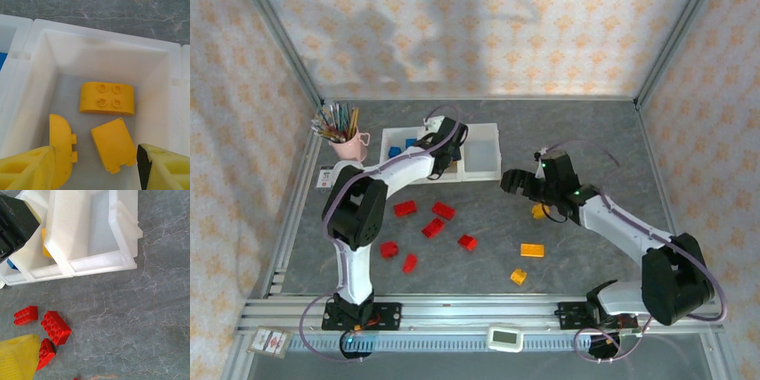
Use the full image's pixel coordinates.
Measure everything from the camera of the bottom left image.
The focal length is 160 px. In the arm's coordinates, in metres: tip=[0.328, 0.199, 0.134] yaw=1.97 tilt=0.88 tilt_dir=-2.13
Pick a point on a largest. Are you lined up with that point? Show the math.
Largest: pixel (56, 327)
Where the gripper would land, going straight down: (173, 330)
Error right in the image ≈ -0.199 m
Error up in the image ≈ -0.001 m
Image right, in the arm's axes = (cos(yaw), sin(yaw)) = (cos(1.97), sin(1.97)) = (-0.389, 0.921)
Image up, in the arm's axes = (-sin(yaw), cos(yaw)) = (-0.921, -0.389)
Move = error right × image right + error up × image up = -0.199 × (-0.389, 0.921) + (-0.001) × (-0.921, -0.389) = (0.078, -0.183) m
New position = tip + move = (0.328, 0.199) + (0.078, -0.183) = (0.406, 0.016) m
Distance to move = √(0.078² + (-0.183)²) = 0.199 m
Lined up (within 0.02 m)? 0.199 ≥ 0.02, so no
